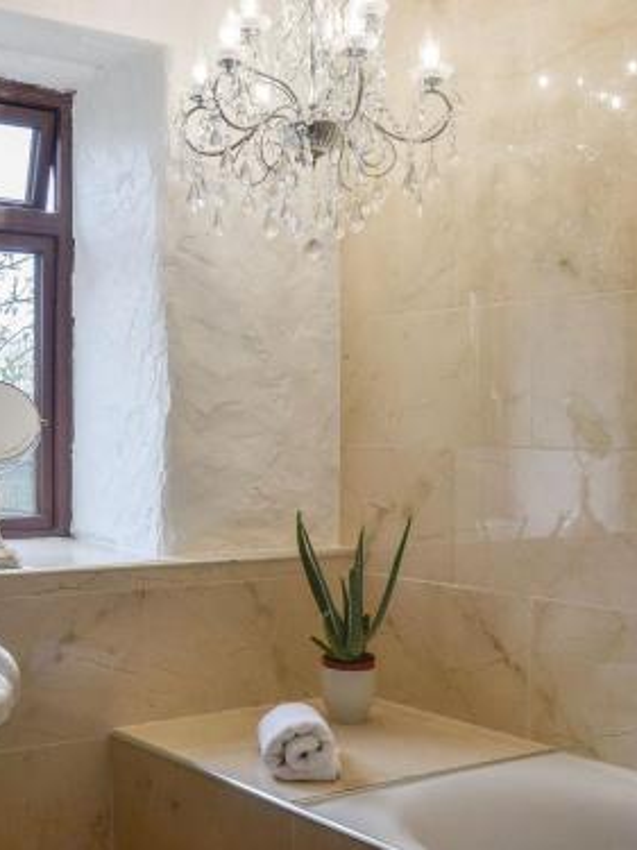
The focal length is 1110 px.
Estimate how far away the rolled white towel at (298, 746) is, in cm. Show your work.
Edges: (257, 745), (337, 745)
Actual size ≈ 14.9 cm
Apparent size = 337 - 257 = 80 px
Depth = focal length · actual size / apparent size = 1110 · 14.9 / 80 = 206.7 cm
